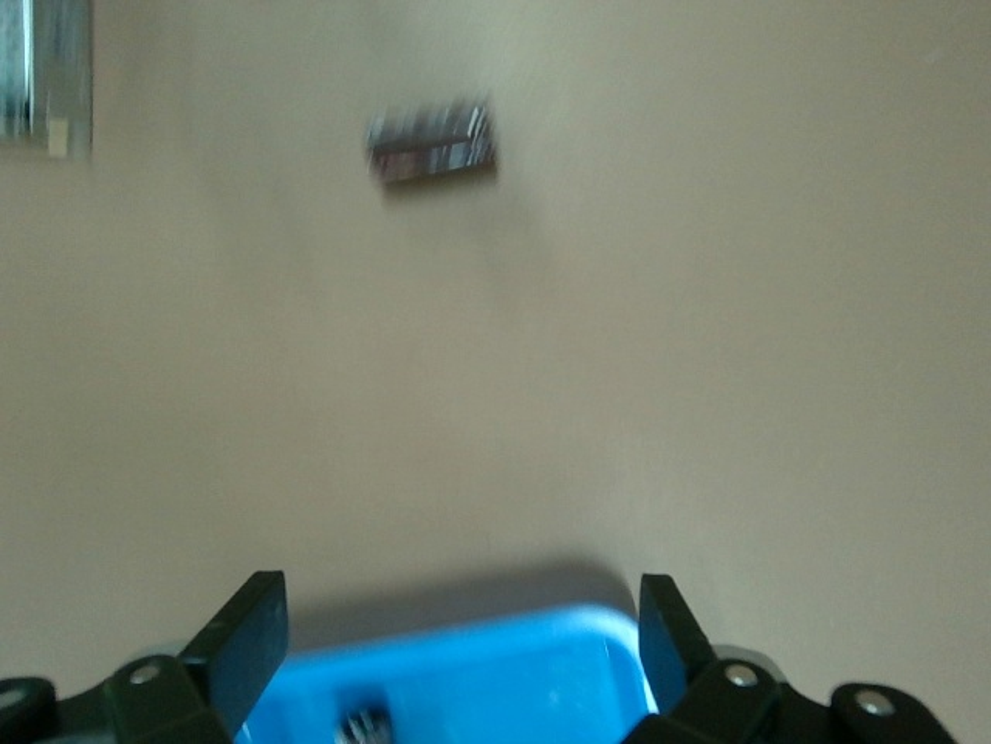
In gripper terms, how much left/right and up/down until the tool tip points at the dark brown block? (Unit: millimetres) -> Move 22 mm to the left and 162 mm up to align with the dark brown block.
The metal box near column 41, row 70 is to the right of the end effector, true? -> No.
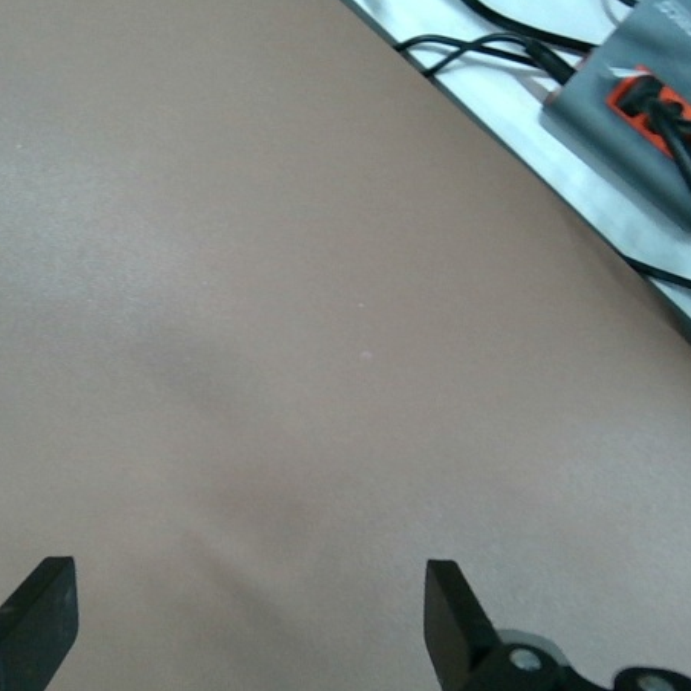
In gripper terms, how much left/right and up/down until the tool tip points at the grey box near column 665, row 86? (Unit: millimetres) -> Move 166 mm to the right and 171 mm up to align with the grey box near column 665, row 86.
